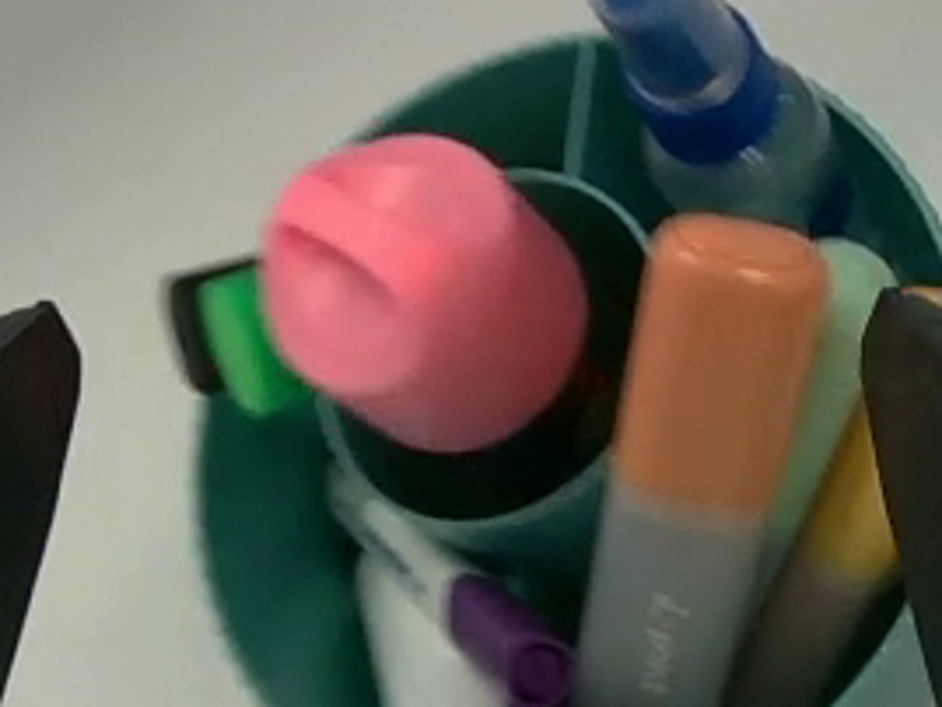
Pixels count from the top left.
[request] how long the orange cap at (730, 313) in real life
[reply] around 4.2 centimeters
[request] Quick check: width of the orange cap at (730, 313)?
[reply] About 2.5 centimeters, judging by the image.
[request] What distance is the orange cap at (730, 313) from the camera at?
[reply] 18.9 centimeters, roughly.
